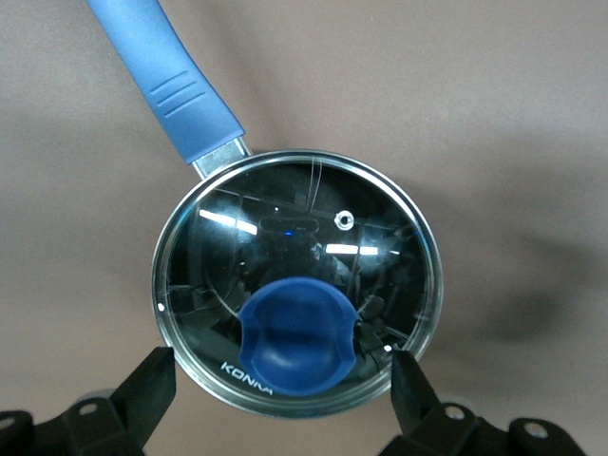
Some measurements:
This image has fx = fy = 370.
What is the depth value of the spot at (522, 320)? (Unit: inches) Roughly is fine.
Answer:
About 13in.
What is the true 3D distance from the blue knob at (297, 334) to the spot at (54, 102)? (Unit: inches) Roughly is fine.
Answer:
About 10in.
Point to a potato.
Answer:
I don't see a potato.
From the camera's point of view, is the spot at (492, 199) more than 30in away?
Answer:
Nope.
